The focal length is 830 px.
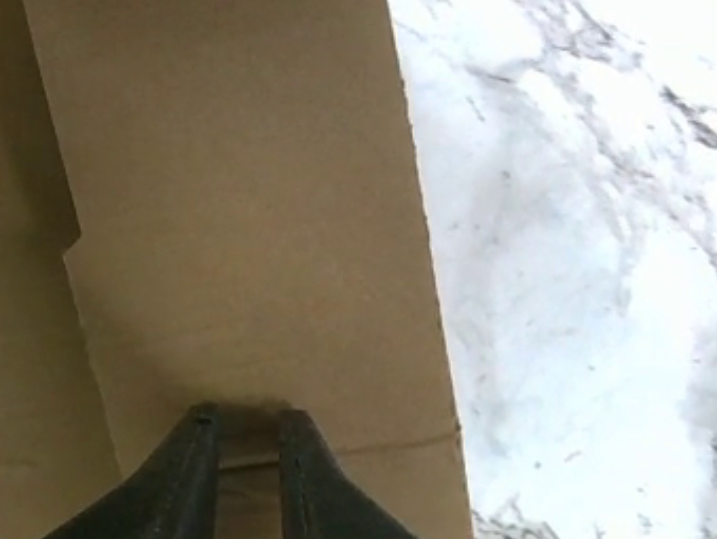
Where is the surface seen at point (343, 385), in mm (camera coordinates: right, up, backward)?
(-3, -21, -146)

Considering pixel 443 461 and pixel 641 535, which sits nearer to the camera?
pixel 443 461

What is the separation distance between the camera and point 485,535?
0.207 m

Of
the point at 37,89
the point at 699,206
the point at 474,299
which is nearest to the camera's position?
the point at 37,89

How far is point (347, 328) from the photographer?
146 millimetres

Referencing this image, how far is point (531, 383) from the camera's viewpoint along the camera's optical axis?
0.212 meters

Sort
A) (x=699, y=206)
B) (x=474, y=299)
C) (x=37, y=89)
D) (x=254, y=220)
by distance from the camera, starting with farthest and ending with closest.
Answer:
(x=699, y=206), (x=474, y=299), (x=37, y=89), (x=254, y=220)

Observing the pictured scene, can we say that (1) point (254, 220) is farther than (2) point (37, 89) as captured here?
No

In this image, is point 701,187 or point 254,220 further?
point 701,187

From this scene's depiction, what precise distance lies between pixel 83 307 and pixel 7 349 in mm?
40

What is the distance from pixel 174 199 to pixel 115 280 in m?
0.017

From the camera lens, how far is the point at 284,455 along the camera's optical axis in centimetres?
12.1

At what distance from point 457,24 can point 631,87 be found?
0.164 feet

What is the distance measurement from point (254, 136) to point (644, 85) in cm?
12.7

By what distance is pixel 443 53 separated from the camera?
20.8 cm

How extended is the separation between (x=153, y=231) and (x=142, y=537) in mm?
67

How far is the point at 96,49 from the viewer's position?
13.5cm

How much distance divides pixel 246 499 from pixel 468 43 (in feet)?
0.411

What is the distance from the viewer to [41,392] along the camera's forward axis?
0.171 m

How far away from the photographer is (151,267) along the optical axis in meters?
0.141

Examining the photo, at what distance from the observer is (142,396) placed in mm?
143

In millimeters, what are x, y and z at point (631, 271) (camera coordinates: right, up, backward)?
(70, -1, -222)

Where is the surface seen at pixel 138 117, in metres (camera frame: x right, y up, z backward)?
(-0.037, 0.025, -0.138)
